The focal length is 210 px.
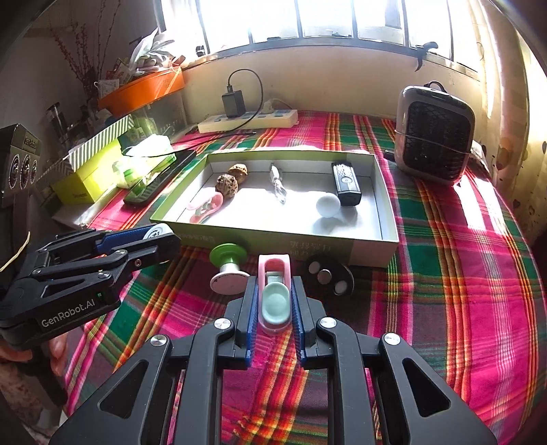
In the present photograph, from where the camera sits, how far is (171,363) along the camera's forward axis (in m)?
0.062

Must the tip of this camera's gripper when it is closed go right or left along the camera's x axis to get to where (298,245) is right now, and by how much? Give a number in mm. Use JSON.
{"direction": "right", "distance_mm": 21}

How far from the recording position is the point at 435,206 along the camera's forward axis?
211 mm

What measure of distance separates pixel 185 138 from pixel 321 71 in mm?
409

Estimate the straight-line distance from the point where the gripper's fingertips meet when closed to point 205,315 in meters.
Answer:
0.076

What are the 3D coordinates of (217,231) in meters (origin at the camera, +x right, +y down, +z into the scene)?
(-0.049, 0.002, 0.185)

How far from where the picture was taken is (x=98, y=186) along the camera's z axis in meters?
0.359

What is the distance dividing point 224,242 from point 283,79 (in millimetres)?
506

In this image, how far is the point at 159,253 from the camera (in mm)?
131

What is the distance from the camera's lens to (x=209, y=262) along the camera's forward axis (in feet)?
0.661

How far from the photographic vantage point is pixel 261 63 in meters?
0.445

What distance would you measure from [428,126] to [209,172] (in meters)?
0.326

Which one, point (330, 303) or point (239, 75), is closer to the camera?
point (330, 303)

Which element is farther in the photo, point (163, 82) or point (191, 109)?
point (191, 109)

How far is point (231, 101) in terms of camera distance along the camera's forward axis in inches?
17.37

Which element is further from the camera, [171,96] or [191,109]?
[191,109]

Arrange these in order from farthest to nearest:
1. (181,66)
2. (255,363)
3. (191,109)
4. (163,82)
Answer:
(191,109)
(181,66)
(163,82)
(255,363)

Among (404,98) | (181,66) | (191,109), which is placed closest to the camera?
(404,98)

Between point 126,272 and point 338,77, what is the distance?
0.587 metres

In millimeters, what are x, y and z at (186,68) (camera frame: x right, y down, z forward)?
(-271, -511, 483)

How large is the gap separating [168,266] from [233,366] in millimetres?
170

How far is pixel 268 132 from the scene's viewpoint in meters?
0.421

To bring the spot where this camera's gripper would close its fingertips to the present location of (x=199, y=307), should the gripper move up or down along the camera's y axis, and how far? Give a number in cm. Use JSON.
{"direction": "down", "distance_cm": 3.2}

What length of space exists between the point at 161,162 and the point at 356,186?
1.240ft

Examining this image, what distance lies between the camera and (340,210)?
0.225 metres

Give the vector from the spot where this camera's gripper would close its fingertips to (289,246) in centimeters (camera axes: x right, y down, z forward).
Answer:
(1.4, -2.2, 4.6)

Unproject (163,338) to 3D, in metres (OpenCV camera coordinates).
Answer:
(-0.043, 0.043, 0.067)
